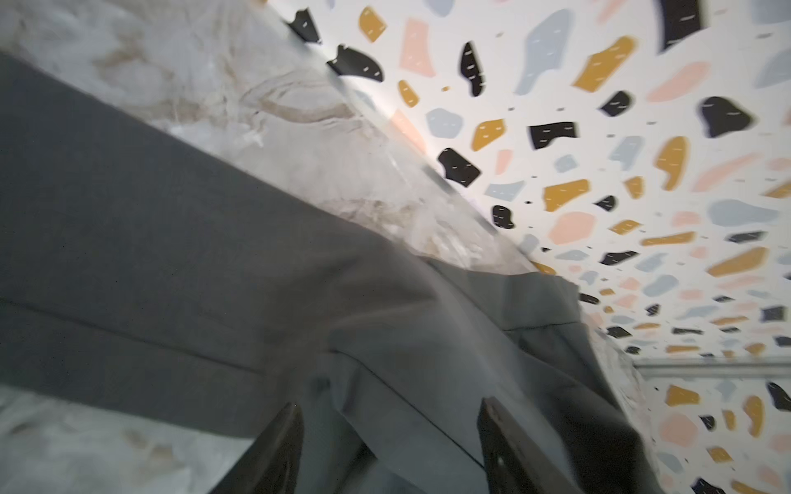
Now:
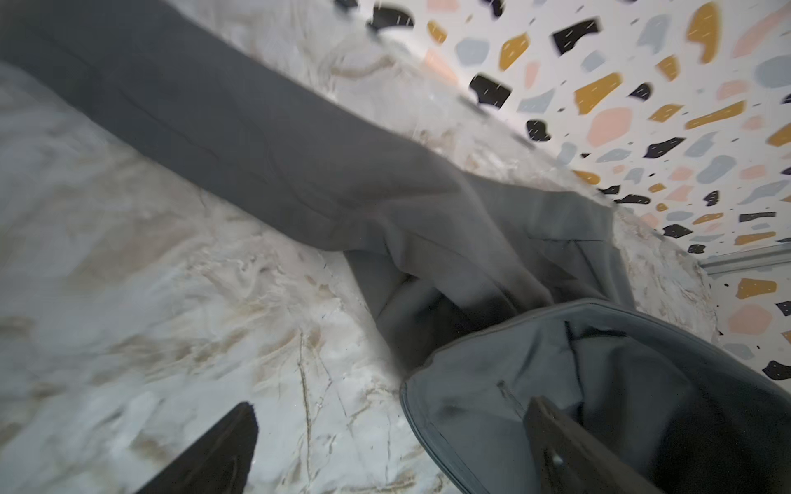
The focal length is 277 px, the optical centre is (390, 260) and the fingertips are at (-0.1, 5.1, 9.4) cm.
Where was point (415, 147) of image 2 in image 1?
[372, 237]
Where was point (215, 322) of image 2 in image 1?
out of view
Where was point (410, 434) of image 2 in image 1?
out of view
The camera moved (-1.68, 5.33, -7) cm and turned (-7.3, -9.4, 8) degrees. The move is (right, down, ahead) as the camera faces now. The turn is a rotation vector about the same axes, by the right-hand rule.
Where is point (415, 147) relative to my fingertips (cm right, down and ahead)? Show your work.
Same point in image 1: (372, 237)
Lens distortion: small, but non-square pixels can throw off triangulation
Depth by eye: about 27.9 cm
Right of the camera: about 2.6 cm
Down from the camera: about -10.7 cm
Offset = (right, down, depth) - fingertips = (2.6, -10.7, 27.9) - (-0.1, 5.1, 9.4) = (2.7, -15.8, 18.5) cm
Would closing now pinch that exact spot? no
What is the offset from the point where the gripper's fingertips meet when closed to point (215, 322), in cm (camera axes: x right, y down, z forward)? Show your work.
Same point in image 1: out of view, so can't triangulate
Depth by eye: about 17.7 cm
Right of the camera: about -11.2 cm
Down from the camera: about 3.7 cm
Offset = (right, down, depth) - fingertips = (-11.2, 3.7, 17.7) - (-0.1, 5.1, 9.4) = (-11.1, -1.4, 8.3) cm
Would closing now pinch that exact spot? no
